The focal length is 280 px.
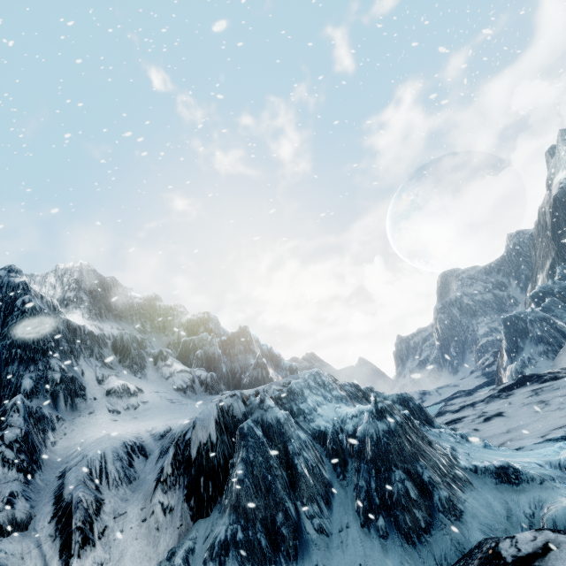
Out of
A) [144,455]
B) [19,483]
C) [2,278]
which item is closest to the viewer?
[19,483]

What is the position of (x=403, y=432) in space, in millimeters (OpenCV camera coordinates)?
(3213, 3966, 7531)

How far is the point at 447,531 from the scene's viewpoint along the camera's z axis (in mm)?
5633

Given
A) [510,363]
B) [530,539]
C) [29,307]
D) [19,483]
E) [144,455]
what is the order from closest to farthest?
1. [530,539]
2. [19,483]
3. [144,455]
4. [29,307]
5. [510,363]

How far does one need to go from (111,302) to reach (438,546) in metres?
36.8

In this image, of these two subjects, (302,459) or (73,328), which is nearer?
(302,459)

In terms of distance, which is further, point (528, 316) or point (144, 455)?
point (528, 316)

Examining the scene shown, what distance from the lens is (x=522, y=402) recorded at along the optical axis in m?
19.0

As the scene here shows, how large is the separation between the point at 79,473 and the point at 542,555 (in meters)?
10.5

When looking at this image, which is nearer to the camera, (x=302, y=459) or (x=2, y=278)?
(x=302, y=459)

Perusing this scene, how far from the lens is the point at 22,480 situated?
8219 mm

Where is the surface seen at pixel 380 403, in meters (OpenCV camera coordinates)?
(2.84, 3.51, 8.23)

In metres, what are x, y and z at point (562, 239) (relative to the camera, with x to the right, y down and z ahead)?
(42.64, -6.69, 43.25)

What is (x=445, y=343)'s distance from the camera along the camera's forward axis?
79875 mm

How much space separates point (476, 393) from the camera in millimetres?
37344

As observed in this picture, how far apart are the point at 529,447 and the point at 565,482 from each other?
4.88 metres

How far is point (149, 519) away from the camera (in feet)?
24.6

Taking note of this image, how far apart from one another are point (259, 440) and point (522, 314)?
4226 cm

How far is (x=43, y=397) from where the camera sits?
1457 centimetres

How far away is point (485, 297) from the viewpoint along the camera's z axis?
252 ft

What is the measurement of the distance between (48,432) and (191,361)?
15010 mm

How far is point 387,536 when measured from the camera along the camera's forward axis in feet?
19.6

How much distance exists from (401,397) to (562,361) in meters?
29.0
